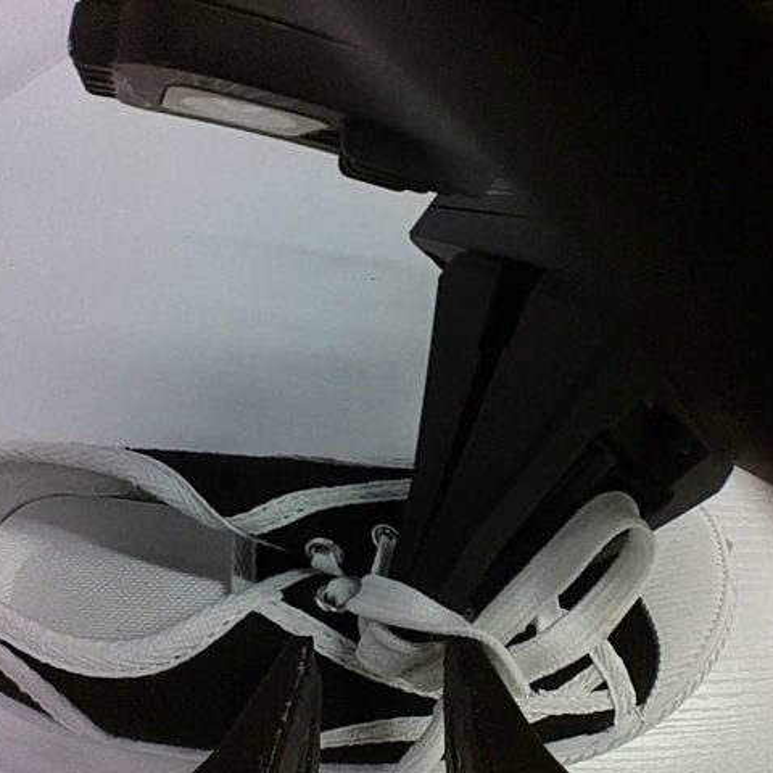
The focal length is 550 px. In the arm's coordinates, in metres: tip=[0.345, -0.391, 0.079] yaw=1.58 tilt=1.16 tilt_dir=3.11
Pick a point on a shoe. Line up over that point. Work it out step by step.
Shoe: pixel (123, 591)
Spot straight below the gripper: (376, 678)
Offset right in the picture ≈ -0.068 m
Offset up in the picture ≈ 0.021 m
Picture right, in the arm's axes = (cos(yaw), sin(yaw)) = (cos(1.58), sin(1.58)) = (-0.009, 1.000)
Picture up, in the arm's axes = (-sin(yaw), cos(yaw)) = (-1.000, -0.009)
Move = offset right · picture right + offset up · picture up = -0.068 · (-0.009, 1.000) + 0.021 · (-1.000, -0.009) = (-0.020, -0.068) m
Target = tip + move = (0.345, -0.391) + (-0.020, -0.068) = (0.325, -0.459) m
Length of the move = √((-0.020)² + (-0.068)²) = 0.071 m
Already lined up (within 0.02 m)? 0.071 ≥ 0.02, so no
